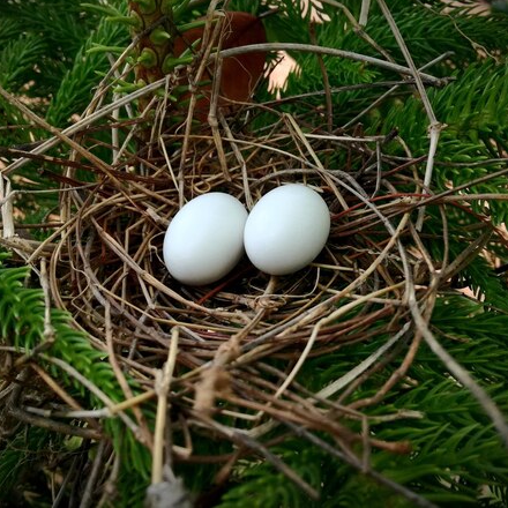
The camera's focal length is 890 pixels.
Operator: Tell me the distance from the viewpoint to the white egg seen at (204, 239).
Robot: The depth at the white egg seen at (204, 239) is 24.9 cm.
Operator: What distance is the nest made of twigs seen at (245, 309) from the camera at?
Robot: The nest made of twigs seen at (245, 309) lies at roughly 25.3 cm from the camera.
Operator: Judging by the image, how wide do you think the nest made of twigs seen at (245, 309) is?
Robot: The breadth of the nest made of twigs seen at (245, 309) is about 12.6 cm.
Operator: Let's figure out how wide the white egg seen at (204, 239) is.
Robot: A grasp on the white egg seen at (204, 239) requires a jaw opening of about 2.2 cm.
